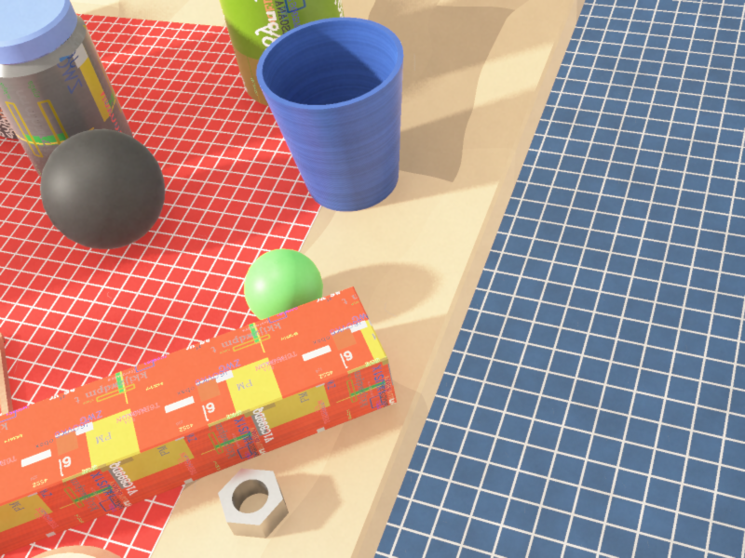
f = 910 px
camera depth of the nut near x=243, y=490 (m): 0.407
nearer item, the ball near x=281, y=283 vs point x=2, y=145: ball near x=281, y=283
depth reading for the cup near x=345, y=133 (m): 0.465
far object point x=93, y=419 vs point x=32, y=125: point x=32, y=125
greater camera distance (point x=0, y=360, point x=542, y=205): point x=542, y=205
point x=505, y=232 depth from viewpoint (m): 1.495
